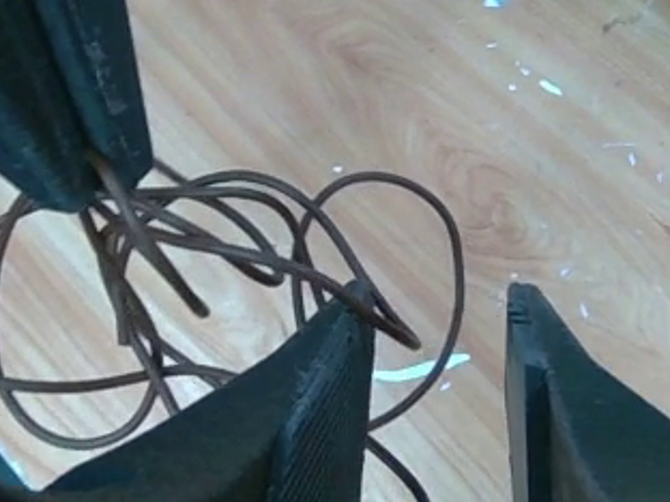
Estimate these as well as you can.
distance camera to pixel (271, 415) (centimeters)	9
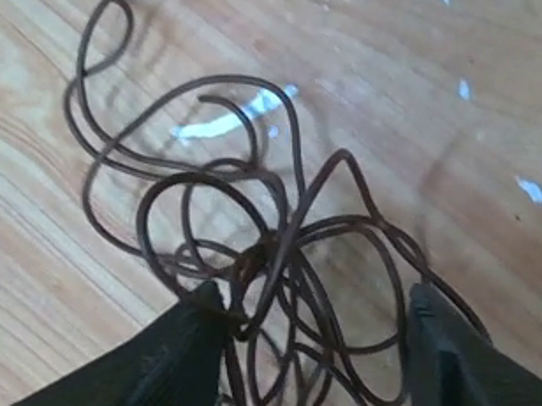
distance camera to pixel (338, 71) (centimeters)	17
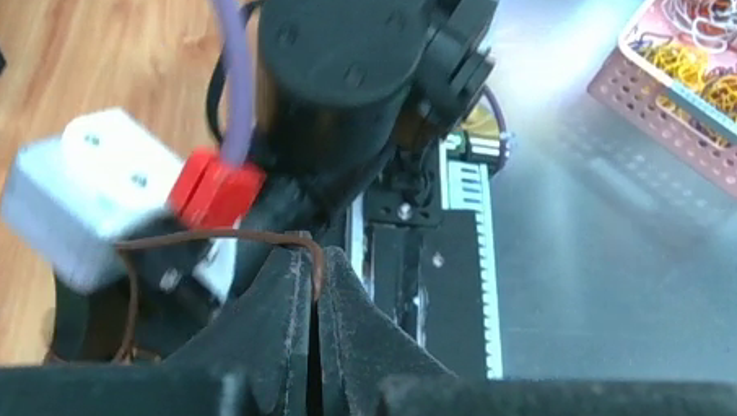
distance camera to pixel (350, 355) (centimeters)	9
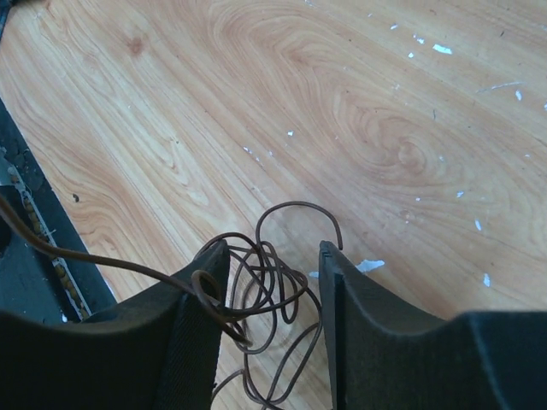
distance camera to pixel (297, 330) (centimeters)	16
